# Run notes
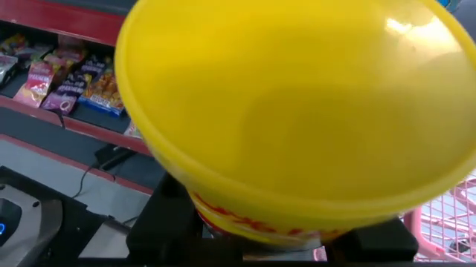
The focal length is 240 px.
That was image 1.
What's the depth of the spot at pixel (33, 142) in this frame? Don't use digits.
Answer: forty-seven inches
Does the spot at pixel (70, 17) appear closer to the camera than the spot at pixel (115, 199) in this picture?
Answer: yes
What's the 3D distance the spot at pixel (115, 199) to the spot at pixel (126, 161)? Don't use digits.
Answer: seven inches
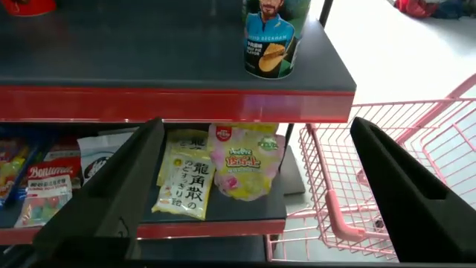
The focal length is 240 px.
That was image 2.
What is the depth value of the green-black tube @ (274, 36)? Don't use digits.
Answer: ten inches
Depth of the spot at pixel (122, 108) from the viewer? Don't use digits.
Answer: eleven inches
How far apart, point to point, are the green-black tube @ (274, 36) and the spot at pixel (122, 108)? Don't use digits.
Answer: seven inches
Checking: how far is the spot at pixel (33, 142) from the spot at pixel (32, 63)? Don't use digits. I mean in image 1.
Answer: twenty-two inches
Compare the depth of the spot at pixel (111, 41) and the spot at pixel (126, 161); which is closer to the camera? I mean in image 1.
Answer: the spot at pixel (111, 41)
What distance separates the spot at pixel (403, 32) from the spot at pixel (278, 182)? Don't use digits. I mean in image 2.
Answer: one hundred eleven inches
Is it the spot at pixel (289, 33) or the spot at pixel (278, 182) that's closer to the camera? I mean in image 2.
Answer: the spot at pixel (289, 33)
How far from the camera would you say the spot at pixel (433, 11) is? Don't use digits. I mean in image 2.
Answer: one hundred fifteen inches
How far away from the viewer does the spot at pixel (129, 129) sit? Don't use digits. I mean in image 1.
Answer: twenty-eight inches
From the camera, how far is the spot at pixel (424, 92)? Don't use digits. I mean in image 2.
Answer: seventy-nine inches
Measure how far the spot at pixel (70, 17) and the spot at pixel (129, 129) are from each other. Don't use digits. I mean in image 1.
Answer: seventeen inches
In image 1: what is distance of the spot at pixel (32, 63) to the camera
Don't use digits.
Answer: thirty-three inches
